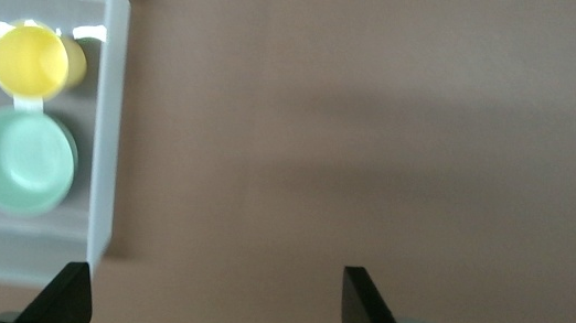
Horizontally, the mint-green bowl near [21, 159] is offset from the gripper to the left.
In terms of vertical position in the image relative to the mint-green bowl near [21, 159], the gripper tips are further down.
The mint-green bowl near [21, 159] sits 51.4 centimetres from the camera.
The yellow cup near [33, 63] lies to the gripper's left.
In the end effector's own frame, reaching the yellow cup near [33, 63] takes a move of 22.6 centimetres left, 10.7 centimetres up and 32.0 centimetres forward.
